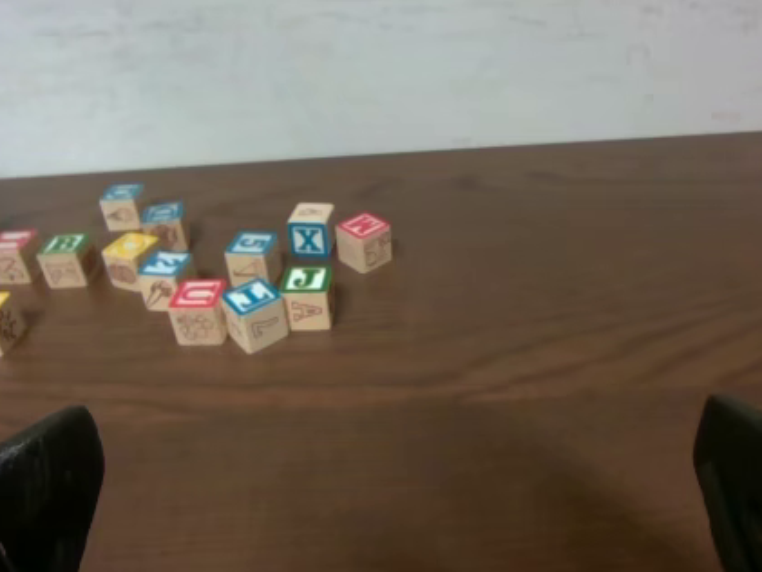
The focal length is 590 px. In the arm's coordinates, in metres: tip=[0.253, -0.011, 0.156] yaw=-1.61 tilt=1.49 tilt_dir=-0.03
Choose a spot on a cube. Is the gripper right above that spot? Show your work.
Cube: at (194, 306)
Spot straight below the gripper: below the image
Offset right in the image ≈ -0.129 m
Offset up in the image ≈ 0.227 m
Image right, in the arm's axes = (cos(yaw), sin(yaw)) = (cos(-1.61), sin(-1.61)) = (-0.039, -0.999)
Image up, in the arm's axes = (-sin(yaw), cos(yaw)) = (0.999, -0.039)
Move = offset right × image right + offset up × image up = -0.129 × (-0.039, -0.999) + 0.227 × (0.999, -0.039) = (0.232, 0.120) m
Target = tip + move = (0.253, -0.011) + (0.232, 0.120) = (0.485, 0.109) m
Distance to move = √(0.232² + 0.120²) = 0.261 m
Lined up (within 0.02 m)? 0.261 ≥ 0.02, so no
